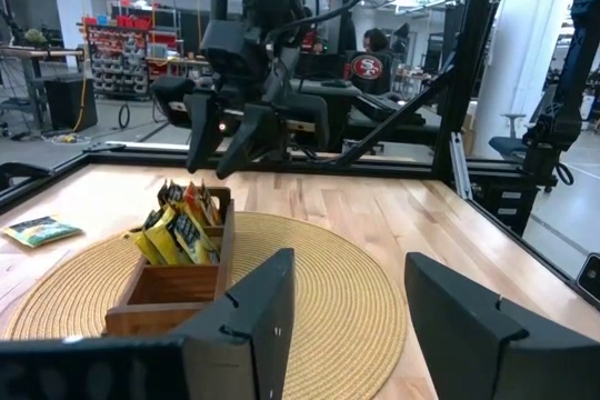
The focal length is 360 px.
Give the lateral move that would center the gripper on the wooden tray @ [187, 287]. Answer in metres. For the wooden tray @ [187, 287]: 0.112 m left.
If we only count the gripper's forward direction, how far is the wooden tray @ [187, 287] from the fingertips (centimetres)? The wooden tray @ [187, 287]: 13.4 cm.
